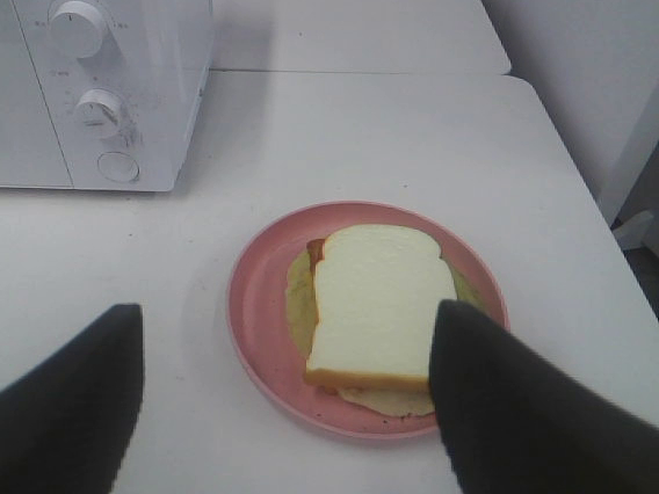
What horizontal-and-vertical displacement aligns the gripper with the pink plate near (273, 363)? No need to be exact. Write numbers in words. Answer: left five millimetres and down one hundred ninety-six millimetres
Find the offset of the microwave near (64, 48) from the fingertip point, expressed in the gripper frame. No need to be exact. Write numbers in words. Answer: left one hundred fifty-five millimetres, up twenty millimetres and forward three hundred thirty-four millimetres
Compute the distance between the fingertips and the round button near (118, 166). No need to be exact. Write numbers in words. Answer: four hundred thirty millimetres
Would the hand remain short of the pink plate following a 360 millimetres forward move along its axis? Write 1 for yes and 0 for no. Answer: 0
